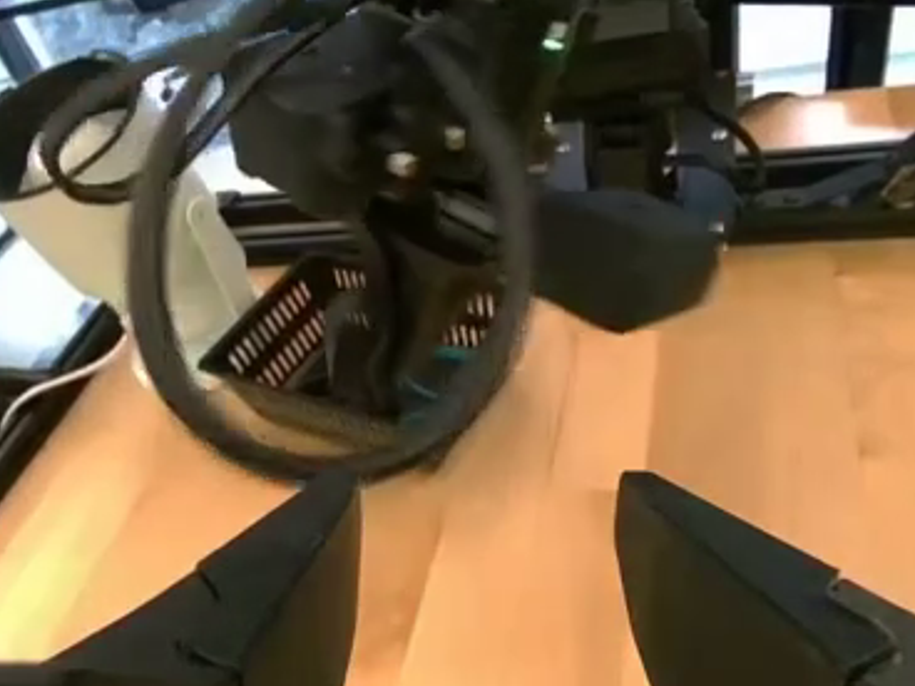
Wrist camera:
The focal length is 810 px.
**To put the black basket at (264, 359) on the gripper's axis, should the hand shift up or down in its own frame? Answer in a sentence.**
The gripper should go down.

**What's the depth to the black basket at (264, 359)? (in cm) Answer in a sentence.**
It's roughly 48.7 cm from the lens.

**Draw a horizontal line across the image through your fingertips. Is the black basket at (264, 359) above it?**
Yes.

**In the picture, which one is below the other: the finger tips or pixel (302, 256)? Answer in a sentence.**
In the picture, the finger tips are below pixel (302, 256).

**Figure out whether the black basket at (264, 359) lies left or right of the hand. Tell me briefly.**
Easy: left.

